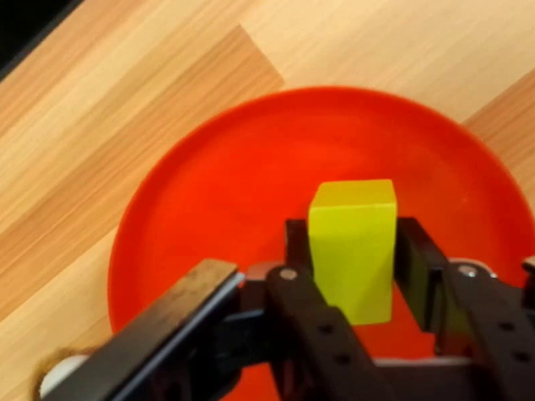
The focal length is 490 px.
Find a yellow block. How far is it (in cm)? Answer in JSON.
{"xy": [351, 211], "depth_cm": 15.1}
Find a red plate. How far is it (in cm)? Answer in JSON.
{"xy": [235, 181], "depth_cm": 21.5}
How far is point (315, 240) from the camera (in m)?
0.155
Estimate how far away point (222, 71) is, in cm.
20.7
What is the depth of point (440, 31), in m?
0.201
